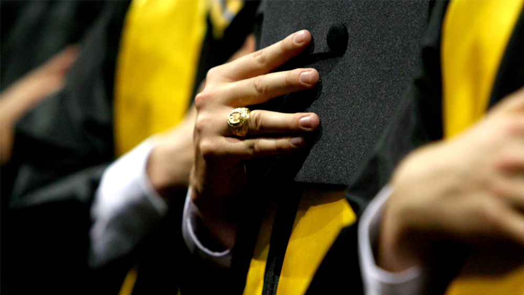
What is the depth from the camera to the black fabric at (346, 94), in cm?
196.7
